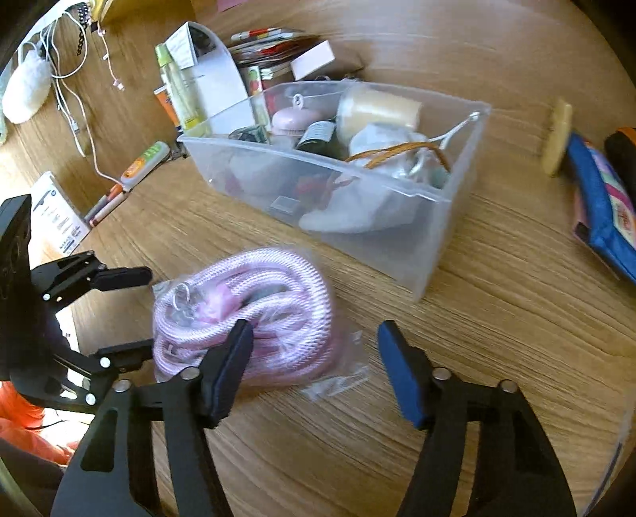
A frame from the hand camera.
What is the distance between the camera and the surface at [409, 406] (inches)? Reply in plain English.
It's roughly 2.7 inches from the lens.

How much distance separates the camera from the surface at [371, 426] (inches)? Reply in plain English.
About 4.0 inches.

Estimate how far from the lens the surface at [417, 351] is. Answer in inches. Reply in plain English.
It's roughly 3.4 inches from the lens.

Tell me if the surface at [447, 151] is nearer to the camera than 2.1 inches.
no

